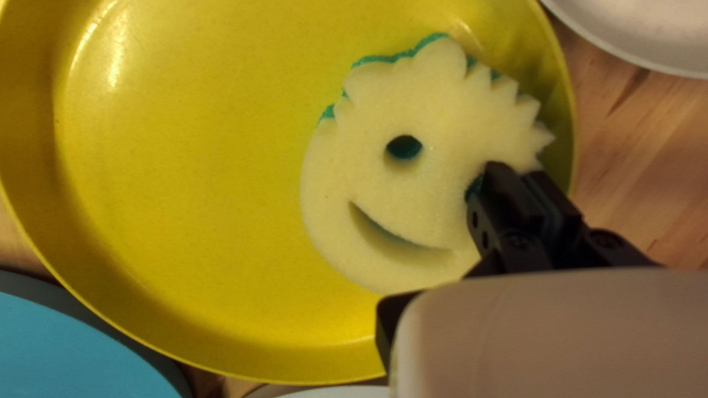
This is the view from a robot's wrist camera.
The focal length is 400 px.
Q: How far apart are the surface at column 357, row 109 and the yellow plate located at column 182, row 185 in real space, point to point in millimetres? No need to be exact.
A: About 105mm.
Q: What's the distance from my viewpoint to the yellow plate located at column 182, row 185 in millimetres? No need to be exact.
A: About 196mm.
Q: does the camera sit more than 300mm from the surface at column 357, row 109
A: Nope.
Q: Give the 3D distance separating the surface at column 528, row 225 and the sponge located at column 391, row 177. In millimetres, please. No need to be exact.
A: About 53mm.
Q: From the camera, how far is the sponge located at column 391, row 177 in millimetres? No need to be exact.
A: About 151mm.
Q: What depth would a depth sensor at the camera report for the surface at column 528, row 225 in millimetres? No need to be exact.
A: About 117mm.
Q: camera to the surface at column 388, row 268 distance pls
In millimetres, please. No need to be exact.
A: About 166mm.
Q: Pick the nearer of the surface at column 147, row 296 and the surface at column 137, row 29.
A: The surface at column 137, row 29.
